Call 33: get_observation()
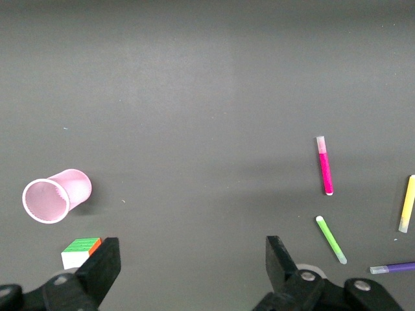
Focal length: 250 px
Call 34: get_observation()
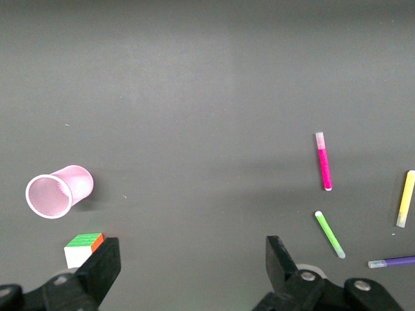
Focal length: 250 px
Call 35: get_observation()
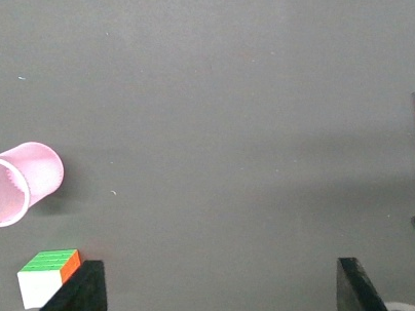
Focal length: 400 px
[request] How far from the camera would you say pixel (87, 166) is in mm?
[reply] 593 millimetres
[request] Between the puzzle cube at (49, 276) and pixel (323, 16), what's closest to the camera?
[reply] pixel (323, 16)
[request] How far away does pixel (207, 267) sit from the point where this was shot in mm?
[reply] 612 millimetres
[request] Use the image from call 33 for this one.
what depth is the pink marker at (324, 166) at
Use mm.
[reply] 532 millimetres
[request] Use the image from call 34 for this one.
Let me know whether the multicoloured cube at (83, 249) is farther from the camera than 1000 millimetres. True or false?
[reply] false
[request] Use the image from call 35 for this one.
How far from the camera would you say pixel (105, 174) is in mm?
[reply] 593 millimetres
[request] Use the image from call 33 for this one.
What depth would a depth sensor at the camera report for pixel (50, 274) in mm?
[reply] 617 millimetres
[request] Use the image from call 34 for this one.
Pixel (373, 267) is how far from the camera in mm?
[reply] 586 millimetres
